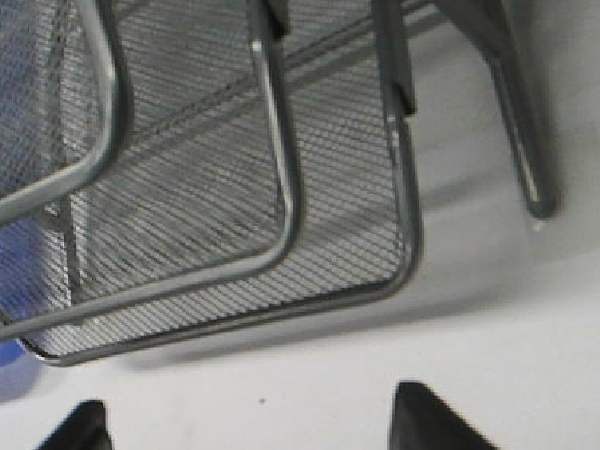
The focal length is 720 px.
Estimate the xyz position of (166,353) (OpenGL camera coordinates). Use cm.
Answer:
(-7.1, -6.9, -37.8)

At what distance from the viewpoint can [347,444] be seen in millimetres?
295

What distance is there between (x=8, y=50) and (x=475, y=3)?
0.15 m

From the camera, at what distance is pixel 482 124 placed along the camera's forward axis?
0.28 m

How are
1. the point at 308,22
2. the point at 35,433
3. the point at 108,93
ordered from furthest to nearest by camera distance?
the point at 35,433, the point at 308,22, the point at 108,93

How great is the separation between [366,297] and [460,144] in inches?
3.15

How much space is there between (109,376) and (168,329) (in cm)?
11.6

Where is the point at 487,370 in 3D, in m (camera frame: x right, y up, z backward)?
(0.067, -0.053, -0.264)

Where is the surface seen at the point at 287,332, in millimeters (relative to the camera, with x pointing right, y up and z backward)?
(-6, -49, -326)

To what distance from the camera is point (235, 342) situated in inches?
13.61

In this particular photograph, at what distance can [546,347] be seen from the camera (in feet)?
0.83

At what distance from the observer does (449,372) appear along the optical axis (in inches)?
10.74

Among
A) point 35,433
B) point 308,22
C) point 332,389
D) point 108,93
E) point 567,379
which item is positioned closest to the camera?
point 108,93

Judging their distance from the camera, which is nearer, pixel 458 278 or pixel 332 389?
pixel 458 278

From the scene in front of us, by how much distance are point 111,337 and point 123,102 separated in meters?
0.21

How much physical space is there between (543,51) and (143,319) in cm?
20.0

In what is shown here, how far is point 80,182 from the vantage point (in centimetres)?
16.5

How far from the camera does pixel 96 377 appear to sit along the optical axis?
41.3cm

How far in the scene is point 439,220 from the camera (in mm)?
287

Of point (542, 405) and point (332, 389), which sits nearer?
point (542, 405)

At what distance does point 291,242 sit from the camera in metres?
0.19

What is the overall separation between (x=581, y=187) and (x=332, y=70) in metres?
0.12

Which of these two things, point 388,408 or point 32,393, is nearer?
point 388,408
